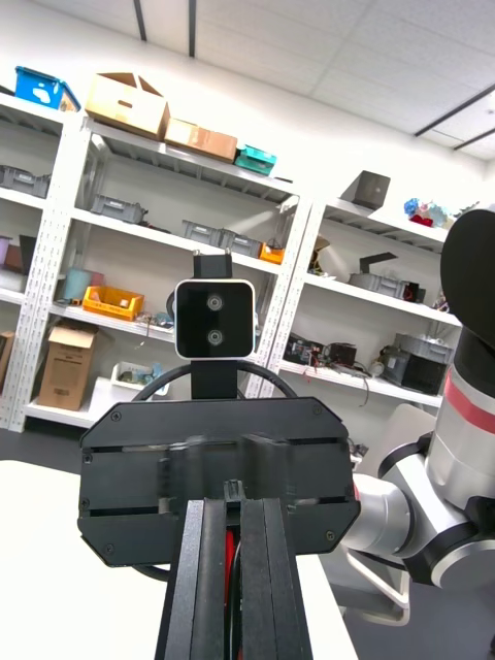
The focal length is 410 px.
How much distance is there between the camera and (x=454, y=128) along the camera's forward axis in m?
2.694

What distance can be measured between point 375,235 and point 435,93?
895 mm

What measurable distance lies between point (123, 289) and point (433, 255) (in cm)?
215.5

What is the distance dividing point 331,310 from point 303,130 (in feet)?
4.077

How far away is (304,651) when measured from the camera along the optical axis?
66 millimetres

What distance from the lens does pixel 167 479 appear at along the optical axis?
6.89 inches

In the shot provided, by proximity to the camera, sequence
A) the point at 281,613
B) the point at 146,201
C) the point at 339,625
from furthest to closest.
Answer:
the point at 146,201 → the point at 339,625 → the point at 281,613

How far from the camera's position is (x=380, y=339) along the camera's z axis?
286.4 cm

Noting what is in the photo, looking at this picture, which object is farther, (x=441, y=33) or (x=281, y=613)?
(x=441, y=33)

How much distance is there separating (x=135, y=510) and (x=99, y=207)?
231.4 centimetres

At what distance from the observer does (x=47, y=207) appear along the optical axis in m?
2.201

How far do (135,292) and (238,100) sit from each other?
1444 millimetres

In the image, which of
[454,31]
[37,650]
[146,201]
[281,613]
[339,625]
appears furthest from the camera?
[146,201]

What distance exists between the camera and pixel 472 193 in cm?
290.7

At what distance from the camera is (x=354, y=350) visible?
2.798m

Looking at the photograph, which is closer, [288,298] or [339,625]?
[339,625]

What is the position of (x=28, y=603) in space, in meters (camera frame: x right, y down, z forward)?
(-0.301, 0.386, 0.559)

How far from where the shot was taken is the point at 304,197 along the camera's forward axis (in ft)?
7.784

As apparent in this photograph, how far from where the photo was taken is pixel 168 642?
0.070m

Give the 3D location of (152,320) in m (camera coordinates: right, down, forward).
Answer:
(-0.559, -0.050, 2.465)

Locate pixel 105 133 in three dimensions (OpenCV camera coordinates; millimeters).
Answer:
(-762, -1076, 2213)

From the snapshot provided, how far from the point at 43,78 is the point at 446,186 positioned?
2.655 m
